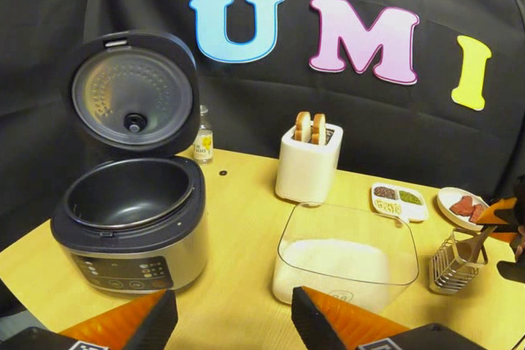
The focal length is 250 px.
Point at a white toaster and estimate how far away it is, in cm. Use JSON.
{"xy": [308, 162], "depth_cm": 51.8}
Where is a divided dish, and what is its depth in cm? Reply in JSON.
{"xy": [399, 201], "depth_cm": 55.4}
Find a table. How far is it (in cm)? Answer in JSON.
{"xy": [232, 347], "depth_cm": 26.8}
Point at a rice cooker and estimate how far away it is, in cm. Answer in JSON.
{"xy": [131, 224], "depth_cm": 28.1}
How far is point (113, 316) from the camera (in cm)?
9.9
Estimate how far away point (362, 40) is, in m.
0.593
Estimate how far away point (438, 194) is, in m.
0.539
